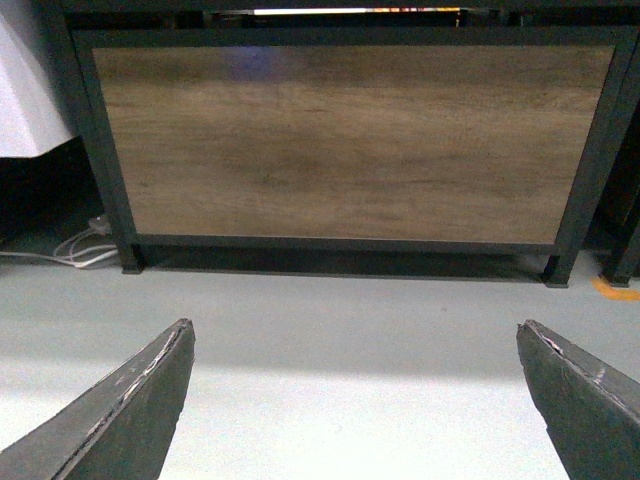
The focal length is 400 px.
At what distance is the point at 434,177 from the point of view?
80.8 cm

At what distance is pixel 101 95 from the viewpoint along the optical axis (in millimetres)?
768

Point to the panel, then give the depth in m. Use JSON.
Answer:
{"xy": [351, 139], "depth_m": 0.778}

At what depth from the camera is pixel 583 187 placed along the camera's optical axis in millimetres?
801

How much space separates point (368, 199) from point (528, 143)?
1.069ft

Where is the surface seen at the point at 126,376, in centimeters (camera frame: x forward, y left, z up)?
(7.6, 3.7, -2.5)

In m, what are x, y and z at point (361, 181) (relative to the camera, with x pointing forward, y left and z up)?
(0.822, -0.085, 0.131)

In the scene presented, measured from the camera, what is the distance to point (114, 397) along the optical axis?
2.80 inches

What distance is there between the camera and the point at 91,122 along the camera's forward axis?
2.615ft

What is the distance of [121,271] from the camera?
1.01 metres

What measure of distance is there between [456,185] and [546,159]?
0.18 meters

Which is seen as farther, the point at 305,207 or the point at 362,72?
the point at 305,207

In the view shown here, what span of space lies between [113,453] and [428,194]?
2.678ft

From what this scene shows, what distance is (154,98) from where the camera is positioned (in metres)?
0.76

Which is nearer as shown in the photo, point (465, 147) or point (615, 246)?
point (465, 147)

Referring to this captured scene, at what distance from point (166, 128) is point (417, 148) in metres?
0.50

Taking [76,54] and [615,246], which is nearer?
[76,54]

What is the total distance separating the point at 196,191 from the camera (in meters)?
0.86
